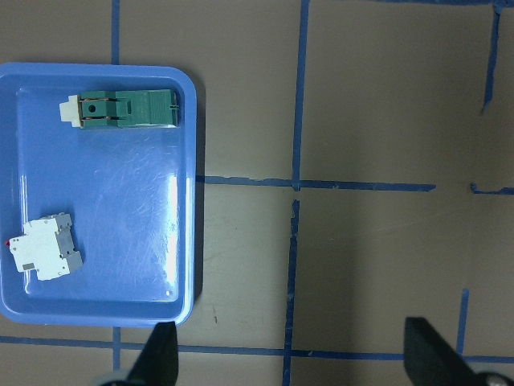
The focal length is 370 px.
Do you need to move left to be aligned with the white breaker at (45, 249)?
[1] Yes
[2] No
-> 1
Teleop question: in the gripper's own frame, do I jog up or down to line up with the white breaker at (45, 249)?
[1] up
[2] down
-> 2
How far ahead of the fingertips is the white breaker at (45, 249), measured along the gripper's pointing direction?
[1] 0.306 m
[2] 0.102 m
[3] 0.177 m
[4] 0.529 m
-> 1
